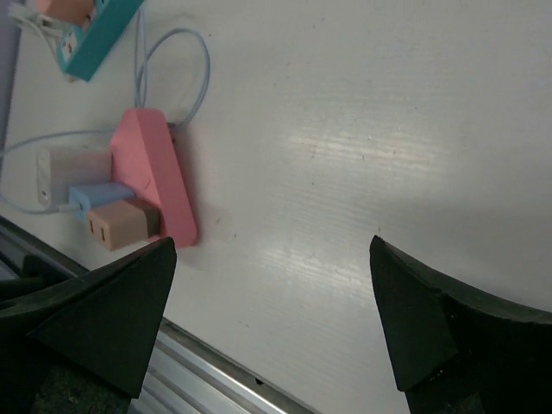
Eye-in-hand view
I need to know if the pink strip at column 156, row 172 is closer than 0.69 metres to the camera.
Yes.
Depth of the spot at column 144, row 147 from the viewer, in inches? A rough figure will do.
12
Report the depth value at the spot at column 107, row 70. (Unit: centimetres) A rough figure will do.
43
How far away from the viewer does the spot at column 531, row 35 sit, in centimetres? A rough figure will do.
18
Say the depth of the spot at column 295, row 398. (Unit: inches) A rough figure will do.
10
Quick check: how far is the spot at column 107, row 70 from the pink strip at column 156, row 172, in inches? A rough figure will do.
9
